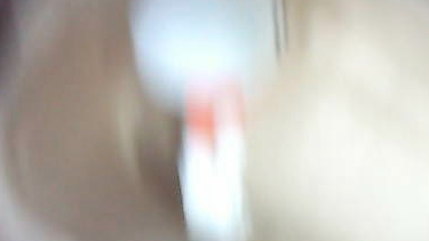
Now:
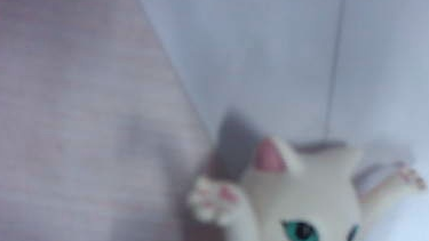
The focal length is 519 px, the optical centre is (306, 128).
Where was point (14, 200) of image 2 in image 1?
out of view
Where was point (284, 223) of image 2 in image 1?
out of view
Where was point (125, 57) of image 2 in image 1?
out of view
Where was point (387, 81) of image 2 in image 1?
out of view
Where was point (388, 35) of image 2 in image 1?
out of view
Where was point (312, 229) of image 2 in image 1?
out of view
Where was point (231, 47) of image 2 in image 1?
out of view
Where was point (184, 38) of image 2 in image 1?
out of view
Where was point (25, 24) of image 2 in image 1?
out of view
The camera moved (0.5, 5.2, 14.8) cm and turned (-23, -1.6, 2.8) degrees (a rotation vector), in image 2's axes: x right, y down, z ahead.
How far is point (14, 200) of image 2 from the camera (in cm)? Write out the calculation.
Match in image 1: out of view, so can't triangulate
Depth by eye ≈ 8.5 cm
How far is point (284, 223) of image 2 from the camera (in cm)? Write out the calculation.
Match in image 1: out of view, so can't triangulate
Depth by eye ≈ 7.2 cm
